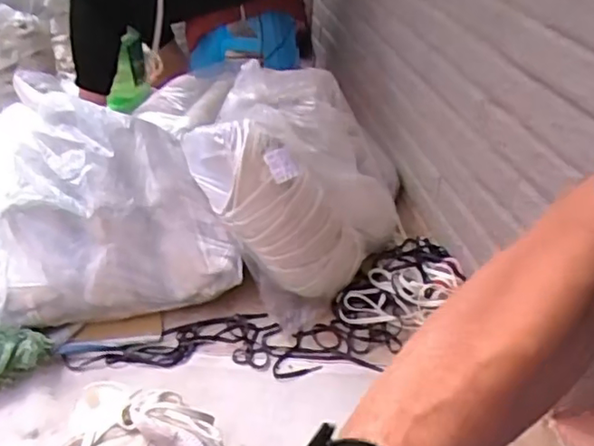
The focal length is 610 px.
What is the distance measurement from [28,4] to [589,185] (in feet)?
9.130

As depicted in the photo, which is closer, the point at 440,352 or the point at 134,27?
the point at 440,352

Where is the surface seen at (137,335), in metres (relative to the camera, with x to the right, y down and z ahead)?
(-0.270, 0.190, 1.033)

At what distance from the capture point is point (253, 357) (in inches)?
38.47

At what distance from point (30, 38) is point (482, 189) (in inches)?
55.54

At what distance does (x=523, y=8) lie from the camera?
2.688 feet

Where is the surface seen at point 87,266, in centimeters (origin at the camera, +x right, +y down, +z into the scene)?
(-34.3, 7.2, 100.1)

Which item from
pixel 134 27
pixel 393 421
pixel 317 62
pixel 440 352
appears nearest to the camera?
pixel 393 421

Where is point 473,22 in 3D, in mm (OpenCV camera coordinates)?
(288, -328, 1005)

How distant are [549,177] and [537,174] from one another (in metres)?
0.035

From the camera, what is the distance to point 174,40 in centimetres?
194.7

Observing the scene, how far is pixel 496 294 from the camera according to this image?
0.256 metres

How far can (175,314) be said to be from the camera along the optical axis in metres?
1.055

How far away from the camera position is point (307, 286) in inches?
40.46

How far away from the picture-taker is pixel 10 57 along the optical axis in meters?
1.751

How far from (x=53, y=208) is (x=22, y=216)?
0.052 m

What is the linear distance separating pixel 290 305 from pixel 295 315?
20mm

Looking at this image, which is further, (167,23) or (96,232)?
(167,23)

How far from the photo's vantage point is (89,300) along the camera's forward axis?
100.0 cm

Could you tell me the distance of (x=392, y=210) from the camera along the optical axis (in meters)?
1.207

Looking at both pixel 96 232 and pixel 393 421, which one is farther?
pixel 96 232

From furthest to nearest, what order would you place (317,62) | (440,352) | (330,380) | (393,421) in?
(317,62) → (330,380) → (440,352) → (393,421)

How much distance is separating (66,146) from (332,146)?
480mm
